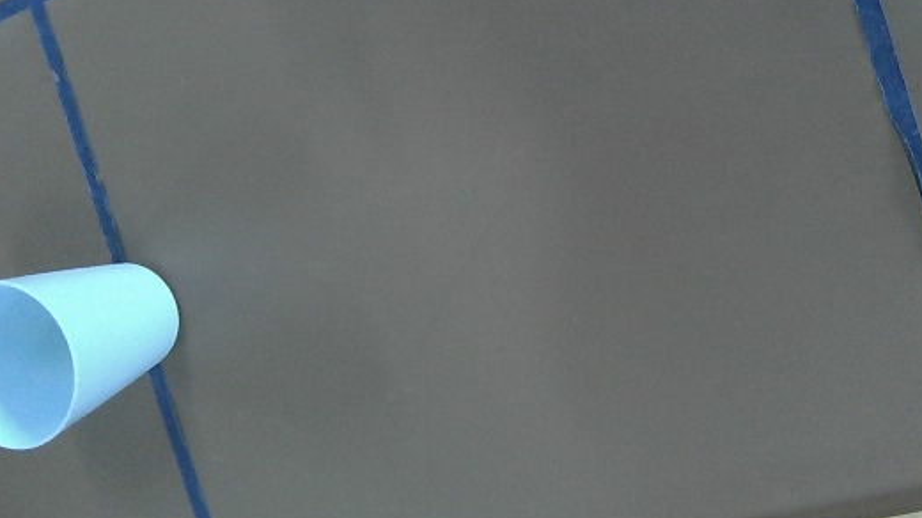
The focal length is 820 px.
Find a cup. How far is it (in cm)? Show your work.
Position in the image: (57, 361)
Opposite edges: (61, 272), (79, 420)
Span in pixels = sqrt((79 - 61)**2 + (420 - 272)**2) = 149 px
Real span ~ 7.0 cm
Distance from the camera = focal length * real span / span in pixels = 820 * 7.0 / 149 = 38.5 cm
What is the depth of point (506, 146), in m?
0.381
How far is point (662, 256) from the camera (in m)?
0.368
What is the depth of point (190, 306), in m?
0.433
